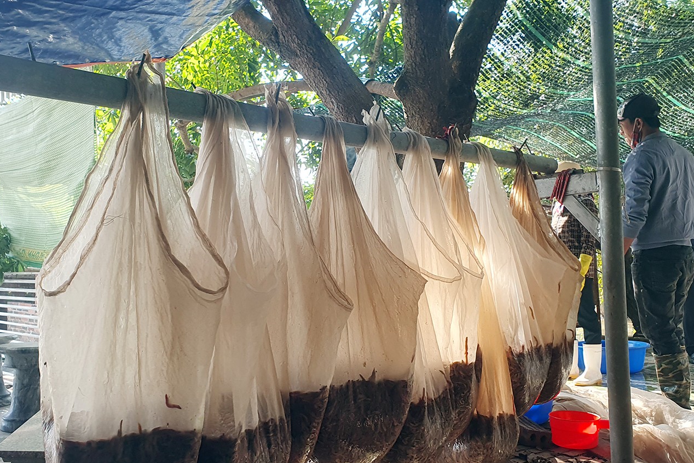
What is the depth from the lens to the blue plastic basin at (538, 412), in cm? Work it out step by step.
Opposite edges: (523, 416), (552, 409)
Physical size parallel to the image plane: about 17.4 cm
Size in the image = sqrt((552 - 523)^2 + (416 - 409)^2) = 30 px
Focal length: about 540 px
Distance = focal length * physical size / size in the image = 540 * 17.4 / 30 = 313.2 cm
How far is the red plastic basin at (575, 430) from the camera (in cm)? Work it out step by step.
Opposite edges: (550, 428), (609, 428)
Physical size parallel to the image plane: about 30.4 cm
Size in the image = 609 - 550 = 59 px
Distance = focal length * physical size / size in the image = 540 * 30.4 / 59 = 278.2 cm
